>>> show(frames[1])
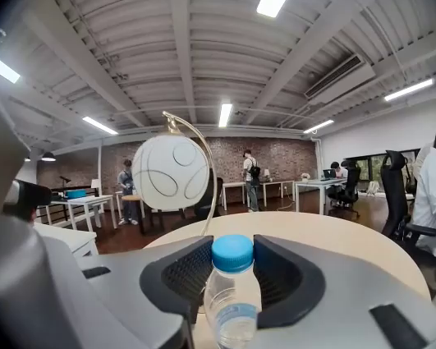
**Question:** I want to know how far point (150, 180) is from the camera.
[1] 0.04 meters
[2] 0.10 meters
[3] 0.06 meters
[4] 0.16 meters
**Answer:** 4

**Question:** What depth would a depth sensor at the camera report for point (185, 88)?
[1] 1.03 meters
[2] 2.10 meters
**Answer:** 2

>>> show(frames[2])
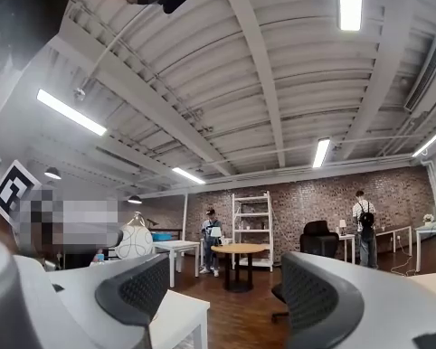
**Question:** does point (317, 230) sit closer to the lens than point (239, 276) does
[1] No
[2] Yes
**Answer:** 2

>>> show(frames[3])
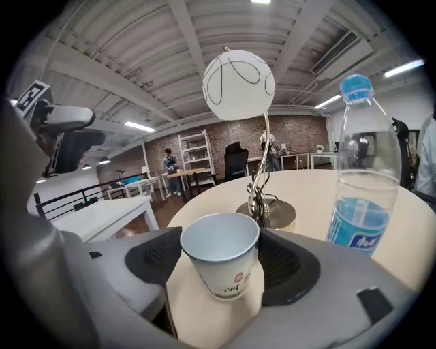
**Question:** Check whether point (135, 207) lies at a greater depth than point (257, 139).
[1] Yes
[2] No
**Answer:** 2

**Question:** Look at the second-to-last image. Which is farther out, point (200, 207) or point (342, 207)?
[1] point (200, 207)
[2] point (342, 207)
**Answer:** 1

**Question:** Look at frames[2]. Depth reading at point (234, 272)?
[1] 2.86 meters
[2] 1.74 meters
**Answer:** 1

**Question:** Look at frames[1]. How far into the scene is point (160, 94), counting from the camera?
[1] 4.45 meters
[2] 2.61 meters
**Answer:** 2

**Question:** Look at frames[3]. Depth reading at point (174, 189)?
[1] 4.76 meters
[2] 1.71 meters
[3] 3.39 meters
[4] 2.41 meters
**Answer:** 3

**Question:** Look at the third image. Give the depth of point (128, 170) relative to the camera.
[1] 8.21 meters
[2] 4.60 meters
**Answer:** 2

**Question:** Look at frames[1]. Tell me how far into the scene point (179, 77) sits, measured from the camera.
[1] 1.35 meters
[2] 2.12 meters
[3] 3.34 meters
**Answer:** 2

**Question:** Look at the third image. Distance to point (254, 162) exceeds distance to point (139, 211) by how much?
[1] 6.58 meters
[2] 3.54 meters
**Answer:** 2

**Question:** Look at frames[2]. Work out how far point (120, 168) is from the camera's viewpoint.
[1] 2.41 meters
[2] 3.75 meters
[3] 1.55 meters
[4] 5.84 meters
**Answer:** 2

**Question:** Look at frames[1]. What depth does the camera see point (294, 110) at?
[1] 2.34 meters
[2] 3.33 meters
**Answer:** 2

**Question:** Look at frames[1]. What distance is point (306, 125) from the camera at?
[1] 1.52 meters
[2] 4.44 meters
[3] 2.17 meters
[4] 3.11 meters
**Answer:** 2

